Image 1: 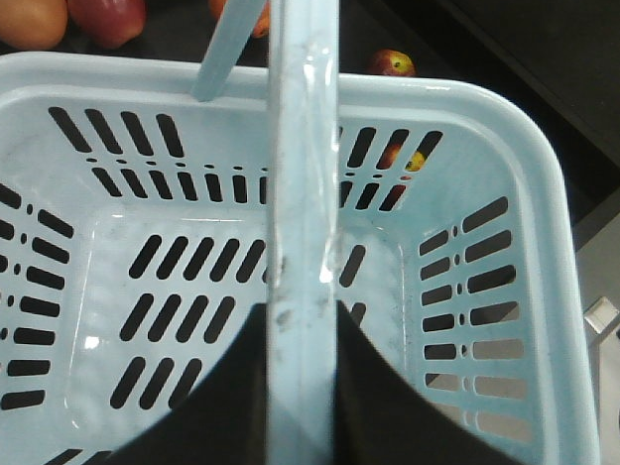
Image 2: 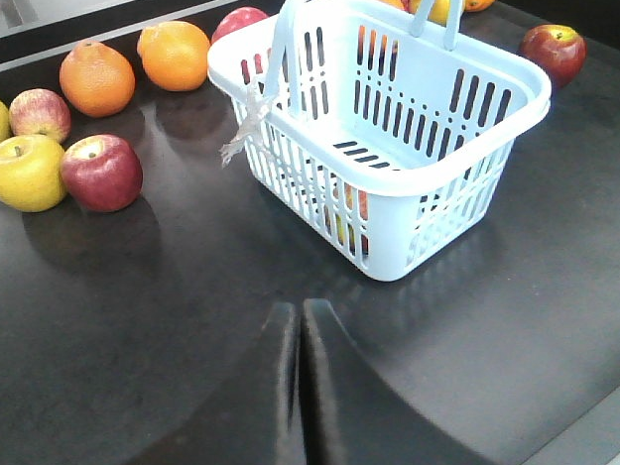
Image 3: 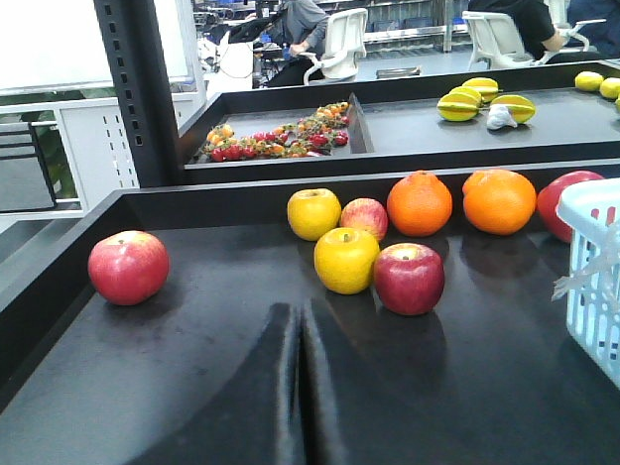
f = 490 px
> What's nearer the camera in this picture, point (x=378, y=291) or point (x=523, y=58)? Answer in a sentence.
Weighing point (x=378, y=291) against point (x=523, y=58) for camera distance, the nearer is point (x=378, y=291).
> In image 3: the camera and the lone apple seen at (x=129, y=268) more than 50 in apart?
No.
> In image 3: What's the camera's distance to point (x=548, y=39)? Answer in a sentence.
The distance between the lens and point (x=548, y=39) is 96.6 in.
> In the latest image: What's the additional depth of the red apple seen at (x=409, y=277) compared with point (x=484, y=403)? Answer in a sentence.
The extra depth of the red apple seen at (x=409, y=277) over point (x=484, y=403) is 3.5 in.
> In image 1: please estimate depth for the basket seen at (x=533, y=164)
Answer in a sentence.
The camera is separated from the basket seen at (x=533, y=164) by 8.7 in.
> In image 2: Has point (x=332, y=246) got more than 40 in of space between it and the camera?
No.
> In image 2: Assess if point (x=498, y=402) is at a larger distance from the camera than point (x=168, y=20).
No.
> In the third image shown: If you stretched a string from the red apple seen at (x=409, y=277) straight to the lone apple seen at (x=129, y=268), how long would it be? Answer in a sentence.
Between the red apple seen at (x=409, y=277) and the lone apple seen at (x=129, y=268), the distance is 13.0 in.
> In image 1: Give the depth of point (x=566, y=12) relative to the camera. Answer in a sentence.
The camera is separated from point (x=566, y=12) by 27.1 in.
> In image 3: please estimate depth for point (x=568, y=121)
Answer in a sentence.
The distance between the lens and point (x=568, y=121) is 47.2 in.
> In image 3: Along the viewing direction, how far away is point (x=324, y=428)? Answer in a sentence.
From where the picture was taken, point (x=324, y=428) is about 2.7 in away.
